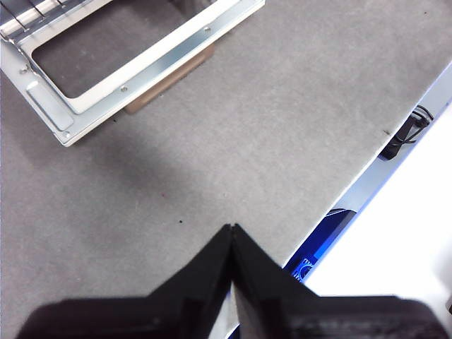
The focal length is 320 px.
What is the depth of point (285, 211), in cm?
36.0
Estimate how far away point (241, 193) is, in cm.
36.5
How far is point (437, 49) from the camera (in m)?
0.438
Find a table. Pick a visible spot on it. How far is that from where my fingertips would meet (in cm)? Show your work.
Where the fingertips would meet: at (233, 247), depth ≈ 12.3 cm
Table: at (282, 106), depth ≈ 40.2 cm
Ahead = object depth - fingertip depth = 40.2 - 12.3 = 27.9 cm
Right of the fingertips ≈ 6.4 cm
Down from the fingertips ≈ -11.0 cm
Distance = √(ahead² + right² + down²) = √(27.9² + 6.4² + (-11.0)²) = 30.7 cm
